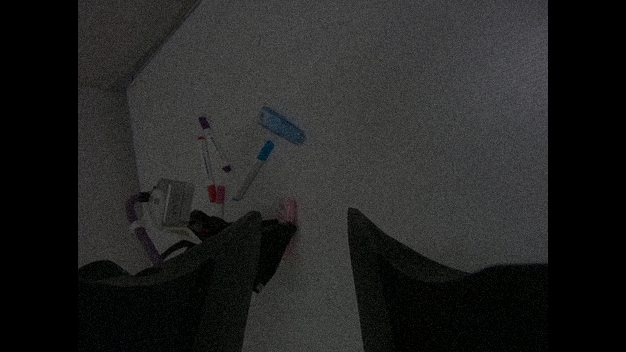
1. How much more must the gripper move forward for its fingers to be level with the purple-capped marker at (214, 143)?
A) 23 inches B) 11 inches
B)
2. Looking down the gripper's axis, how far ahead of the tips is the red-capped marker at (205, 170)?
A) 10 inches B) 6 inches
A)
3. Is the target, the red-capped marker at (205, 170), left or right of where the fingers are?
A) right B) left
B)
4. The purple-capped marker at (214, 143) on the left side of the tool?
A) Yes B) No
A)
